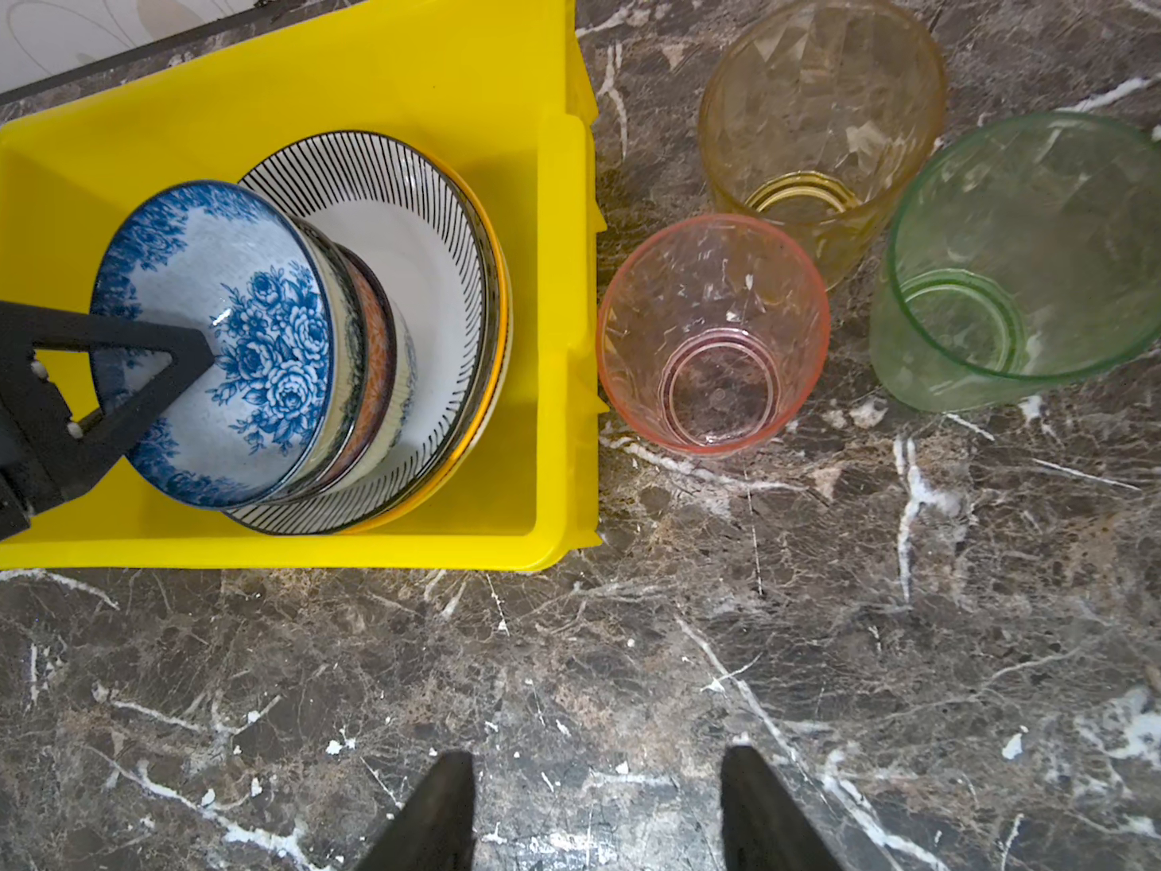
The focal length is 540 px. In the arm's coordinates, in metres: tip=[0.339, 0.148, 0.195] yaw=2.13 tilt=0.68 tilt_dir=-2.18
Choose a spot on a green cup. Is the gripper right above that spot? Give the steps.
Green cup: at (1046, 200)
Spot straight below the gripper: (702, 634)
Gap right in the picture: about 0.137 m
Gap up in the picture: about 0.158 m
Picture right, in the arm's axes = (cos(yaw), sin(yaw)) = (cos(2.13), sin(2.13)) = (-0.531, 0.848)
Picture up, in the arm's axes = (-sin(yaw), cos(yaw)) = (-0.848, -0.531)
Move = gap right * picture right + gap up * picture up = 0.137 * (-0.531, 0.848) + 0.158 * (-0.848, -0.531) = (-0.207, 0.032) m
Goal = tip + move = (0.339, 0.148) + (-0.207, 0.032) = (0.132, 0.180) m
Distance to move = sqrt((-0.207)^2 + 0.032^2) = 0.209 m
Lined up (within 0.02 m)? 0.209 >= 0.02, so no
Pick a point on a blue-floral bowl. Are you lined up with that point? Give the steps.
Blue-floral bowl: at (209, 263)
Spot straight below the gripper: (702, 634)
Gap right in the picture: about -0.187 m
Gap up in the picture: about 0.151 m
Picture right, in the arm's axes = (cos(yaw), sin(yaw)) = (cos(2.13), sin(2.13)) = (-0.531, 0.848)
Picture up, in the arm's axes = (-sin(yaw), cos(yaw)) = (-0.848, -0.531)
Move = gap right * picture right + gap up * picture up = -0.187 * (-0.531, 0.848) + 0.151 * (-0.848, -0.531) = (-0.029, -0.239) m
Goal = tip + move = (0.339, 0.148) + (-0.029, -0.239) = (0.310, -0.091) m
Distance to move = sqrt((-0.029)^2 + (-0.239)^2) = 0.241 m
Lined up (within 0.02 m)? 0.241 >= 0.02, so no
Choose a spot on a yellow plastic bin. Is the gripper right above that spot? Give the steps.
Yellow plastic bin: at (464, 77)
Spot straight below the gripper: (702, 634)
Gap right in the picture: about -0.104 m
Gap up in the picture: about 0.261 m
Picture right, in the arm's axes = (cos(yaw), sin(yaw)) = (cos(2.13), sin(2.13)) = (-0.531, 0.848)
Picture up, in the arm's axes = (-sin(yaw), cos(yaw)) = (-0.848, -0.531)
Move = gap right * picture right + gap up * picture up = -0.104 * (-0.531, 0.848) + 0.261 * (-0.848, -0.531) = (-0.166, -0.227) m
Goal = tip + move = (0.339, 0.148) + (-0.166, -0.227) = (0.173, -0.079) m
Distance to move = sqrt((-0.166)^2 + (-0.227)^2) = 0.281 m
Lined up (within 0.02 m)? 0.281 >= 0.02, so no
